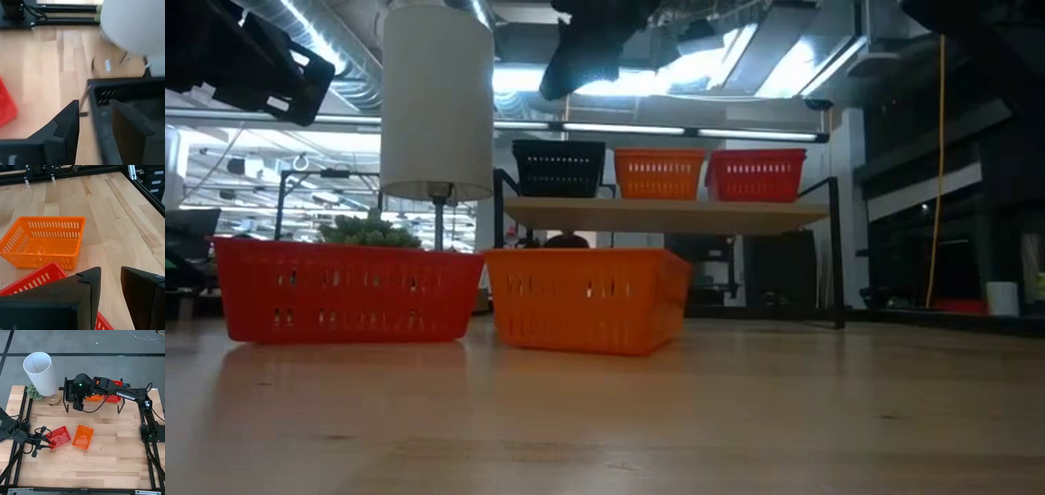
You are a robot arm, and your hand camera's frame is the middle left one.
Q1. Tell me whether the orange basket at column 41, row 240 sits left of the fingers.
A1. Yep.

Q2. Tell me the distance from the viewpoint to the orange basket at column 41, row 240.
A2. 36.5 centimeters.

